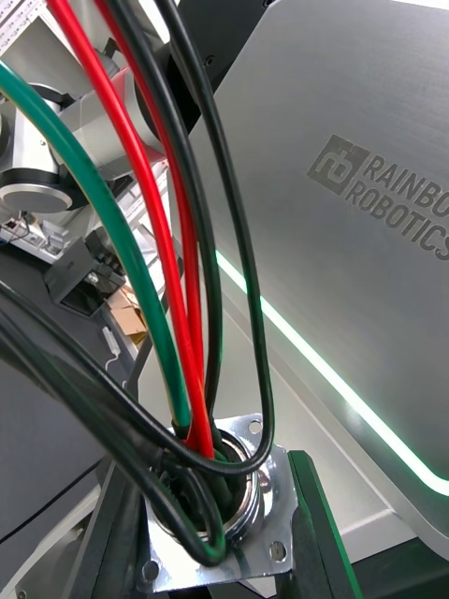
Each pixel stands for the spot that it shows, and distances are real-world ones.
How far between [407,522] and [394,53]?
14.5 centimetres

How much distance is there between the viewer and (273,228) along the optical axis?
14.3 cm

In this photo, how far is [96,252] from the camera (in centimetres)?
280.7

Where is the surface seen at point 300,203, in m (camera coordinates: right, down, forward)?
(0.029, -0.035, 0.136)

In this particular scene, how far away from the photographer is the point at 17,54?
1.995 m

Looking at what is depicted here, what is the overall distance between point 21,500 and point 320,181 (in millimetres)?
1669

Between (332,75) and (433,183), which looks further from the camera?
(332,75)

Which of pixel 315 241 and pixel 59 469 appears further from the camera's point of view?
pixel 59 469

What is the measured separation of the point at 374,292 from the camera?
0.366ft

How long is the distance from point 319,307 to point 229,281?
4.3 cm

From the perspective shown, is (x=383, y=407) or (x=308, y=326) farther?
(x=308, y=326)

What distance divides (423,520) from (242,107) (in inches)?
6.63

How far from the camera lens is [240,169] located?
6.37 inches

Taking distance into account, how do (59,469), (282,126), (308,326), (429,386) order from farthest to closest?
(59,469), (282,126), (308,326), (429,386)

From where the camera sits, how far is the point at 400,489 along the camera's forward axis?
98 millimetres

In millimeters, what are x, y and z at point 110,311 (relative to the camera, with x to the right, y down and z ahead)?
(-933, 111, 3101)

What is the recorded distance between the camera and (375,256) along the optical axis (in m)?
0.113

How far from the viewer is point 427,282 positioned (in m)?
0.101

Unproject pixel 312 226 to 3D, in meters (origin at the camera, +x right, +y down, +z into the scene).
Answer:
(0.033, -0.025, 0.131)

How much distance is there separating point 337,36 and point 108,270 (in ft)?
9.725

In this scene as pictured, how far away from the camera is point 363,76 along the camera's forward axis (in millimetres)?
126

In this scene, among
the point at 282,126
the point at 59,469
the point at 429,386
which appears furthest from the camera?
the point at 59,469

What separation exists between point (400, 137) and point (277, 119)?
0.056m
